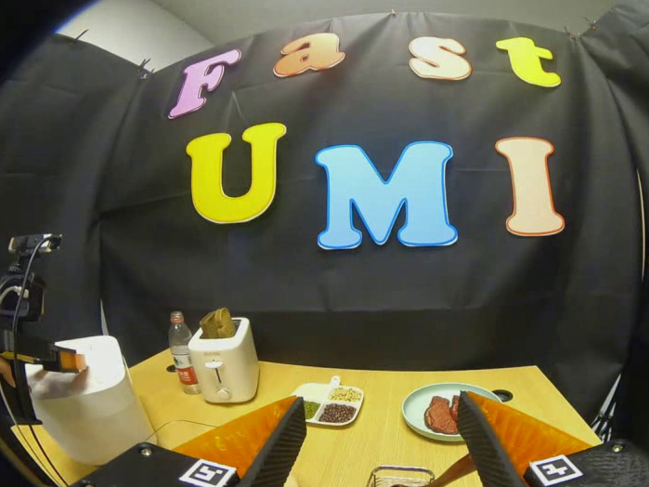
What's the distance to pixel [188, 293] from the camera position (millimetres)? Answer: Pixel [188, 293] sits about 848 millimetres away.
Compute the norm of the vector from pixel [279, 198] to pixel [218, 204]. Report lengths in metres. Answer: I get 0.191 metres.
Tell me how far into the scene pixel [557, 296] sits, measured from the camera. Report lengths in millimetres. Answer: Its depth is about 559 millimetres.
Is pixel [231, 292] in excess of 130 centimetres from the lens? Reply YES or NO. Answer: NO
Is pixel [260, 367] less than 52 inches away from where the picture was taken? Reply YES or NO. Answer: YES
